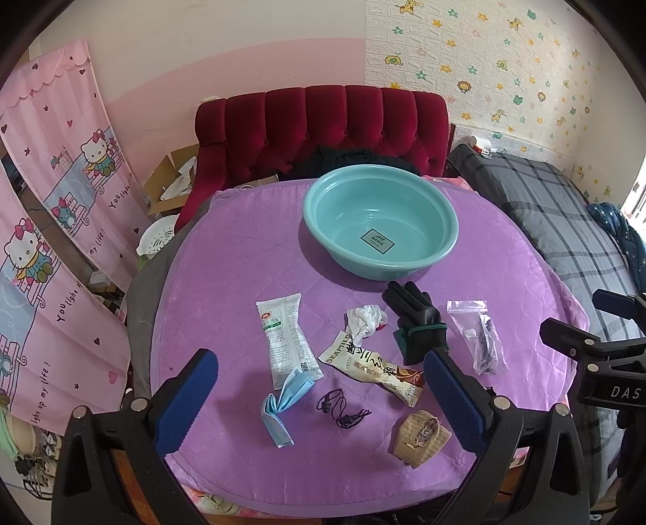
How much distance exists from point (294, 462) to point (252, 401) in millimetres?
107

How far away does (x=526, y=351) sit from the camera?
12.53 inches

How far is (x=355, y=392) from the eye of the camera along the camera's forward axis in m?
0.324

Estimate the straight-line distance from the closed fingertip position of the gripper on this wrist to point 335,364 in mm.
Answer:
224

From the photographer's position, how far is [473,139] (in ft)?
3.540

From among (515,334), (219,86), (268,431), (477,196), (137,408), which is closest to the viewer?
(137,408)

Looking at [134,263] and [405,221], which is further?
[134,263]

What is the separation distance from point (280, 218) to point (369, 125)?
803 millimetres

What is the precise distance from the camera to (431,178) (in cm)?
64.1

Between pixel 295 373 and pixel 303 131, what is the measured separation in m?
1.034

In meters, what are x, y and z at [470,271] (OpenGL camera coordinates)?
(0.298, 0.017, -0.425)

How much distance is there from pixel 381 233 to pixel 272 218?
23.3cm

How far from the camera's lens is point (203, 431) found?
0.944ft

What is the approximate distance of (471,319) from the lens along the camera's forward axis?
0.362 metres

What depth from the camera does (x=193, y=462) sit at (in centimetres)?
25.8

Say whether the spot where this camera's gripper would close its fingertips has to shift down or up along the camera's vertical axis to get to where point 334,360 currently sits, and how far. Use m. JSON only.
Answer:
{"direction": "down", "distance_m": 0.079}

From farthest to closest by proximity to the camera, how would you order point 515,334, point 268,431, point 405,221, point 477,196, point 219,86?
point 219,86
point 477,196
point 405,221
point 515,334
point 268,431

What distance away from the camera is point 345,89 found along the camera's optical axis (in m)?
0.900

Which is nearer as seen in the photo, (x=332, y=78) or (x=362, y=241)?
(x=362, y=241)

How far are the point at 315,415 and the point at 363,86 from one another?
1.272 metres

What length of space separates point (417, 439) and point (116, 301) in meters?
1.541

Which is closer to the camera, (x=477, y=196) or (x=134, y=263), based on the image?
(x=477, y=196)

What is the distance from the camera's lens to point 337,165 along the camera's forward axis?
0.872 metres

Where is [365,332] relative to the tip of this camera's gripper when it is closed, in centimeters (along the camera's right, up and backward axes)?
(6.8, -4.0, -21.5)

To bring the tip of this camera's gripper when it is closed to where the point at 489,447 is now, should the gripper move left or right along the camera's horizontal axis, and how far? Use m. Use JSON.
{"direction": "right", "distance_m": 0.049}

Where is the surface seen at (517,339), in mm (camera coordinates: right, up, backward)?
(359, -108, -334)

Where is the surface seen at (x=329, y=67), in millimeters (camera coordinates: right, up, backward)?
(52, 1002, -857)
